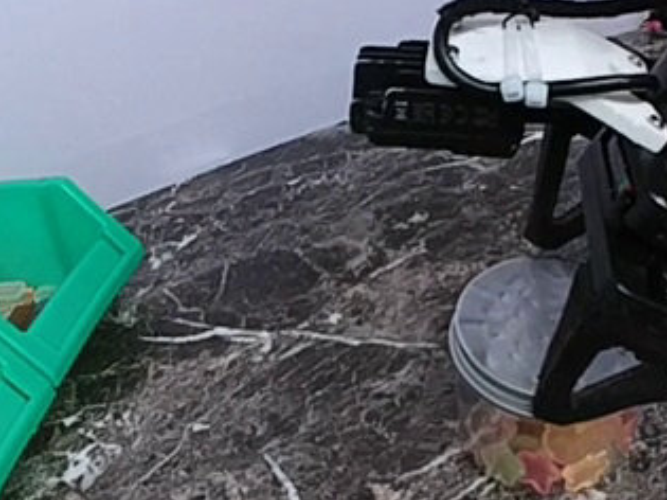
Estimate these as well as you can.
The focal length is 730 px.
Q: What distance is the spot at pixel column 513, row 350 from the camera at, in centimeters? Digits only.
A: 26.7
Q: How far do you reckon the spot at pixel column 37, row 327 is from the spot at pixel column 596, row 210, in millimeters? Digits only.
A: 284
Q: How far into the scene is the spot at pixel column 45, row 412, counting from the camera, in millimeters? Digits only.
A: 371
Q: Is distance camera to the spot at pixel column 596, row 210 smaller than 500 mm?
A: Yes
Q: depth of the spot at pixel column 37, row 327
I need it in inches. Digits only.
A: 14.1
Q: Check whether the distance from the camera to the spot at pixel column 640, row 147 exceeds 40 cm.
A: No
